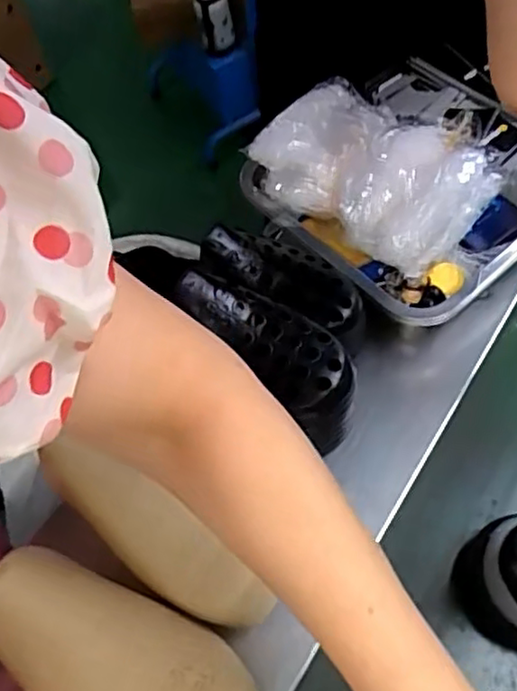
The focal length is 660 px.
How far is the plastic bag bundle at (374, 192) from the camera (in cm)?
61.7
